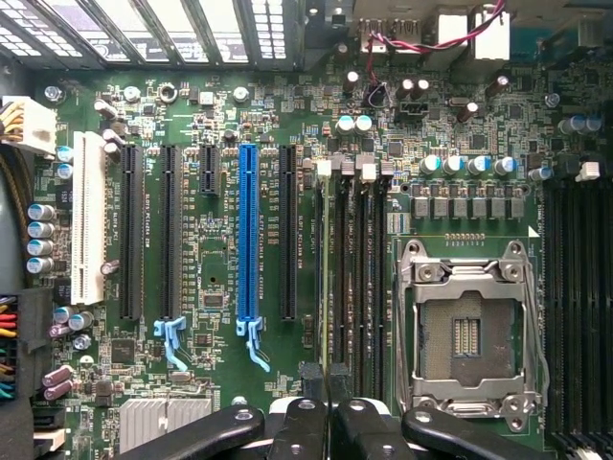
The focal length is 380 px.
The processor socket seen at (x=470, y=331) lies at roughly 0.201 metres from the camera.
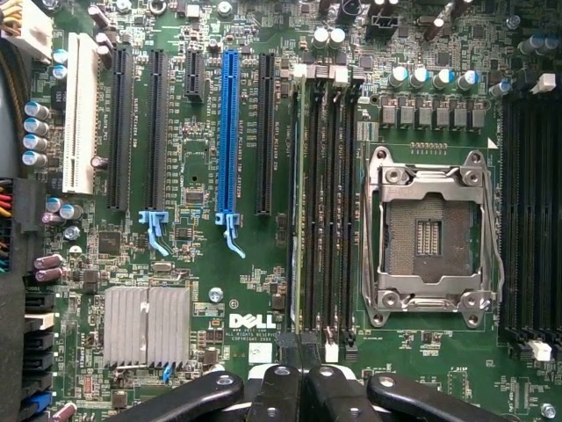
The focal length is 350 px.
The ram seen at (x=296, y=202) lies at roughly 0.195 metres from the camera.
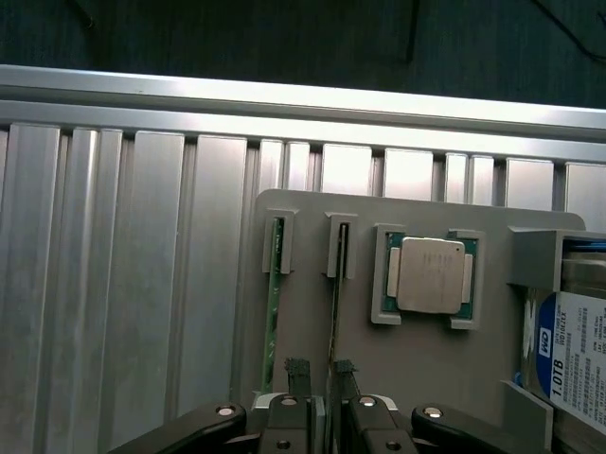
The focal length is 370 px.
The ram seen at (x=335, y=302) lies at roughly 0.208 metres from the camera.
